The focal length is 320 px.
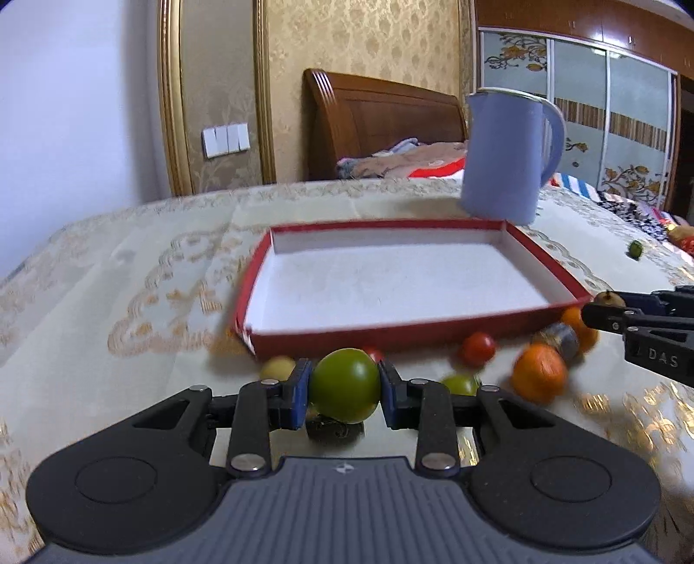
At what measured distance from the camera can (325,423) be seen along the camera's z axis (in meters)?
0.173

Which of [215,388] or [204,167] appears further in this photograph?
[204,167]

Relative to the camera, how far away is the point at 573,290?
0.917 feet

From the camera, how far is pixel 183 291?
32.9 cm

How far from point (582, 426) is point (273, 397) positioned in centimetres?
21.6

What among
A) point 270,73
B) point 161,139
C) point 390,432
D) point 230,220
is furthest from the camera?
point 270,73

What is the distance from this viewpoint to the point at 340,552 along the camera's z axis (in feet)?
0.124

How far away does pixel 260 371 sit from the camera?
9.19 inches

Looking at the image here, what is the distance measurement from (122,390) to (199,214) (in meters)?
0.425

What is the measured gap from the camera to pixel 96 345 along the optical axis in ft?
0.811

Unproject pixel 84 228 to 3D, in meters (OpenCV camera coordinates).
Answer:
(-0.583, -0.136, 0.552)

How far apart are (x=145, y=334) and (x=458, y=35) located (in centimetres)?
323.8

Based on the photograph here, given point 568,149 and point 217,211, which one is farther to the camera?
point 568,149

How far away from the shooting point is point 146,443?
0.058 meters

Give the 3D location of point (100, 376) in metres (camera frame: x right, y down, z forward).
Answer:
(-0.210, 0.076, 0.216)

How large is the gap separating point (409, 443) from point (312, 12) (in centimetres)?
154.3

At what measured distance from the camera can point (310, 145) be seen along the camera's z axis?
1295mm

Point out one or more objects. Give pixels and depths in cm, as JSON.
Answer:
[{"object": "red tray", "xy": [391, 334], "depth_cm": 23.4}, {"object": "blue jug", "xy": [503, 152], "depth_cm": 45.8}, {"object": "yellowish fruit", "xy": [278, 368], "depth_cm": 21.0}, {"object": "green tomato", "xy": [345, 384], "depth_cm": 12.9}]
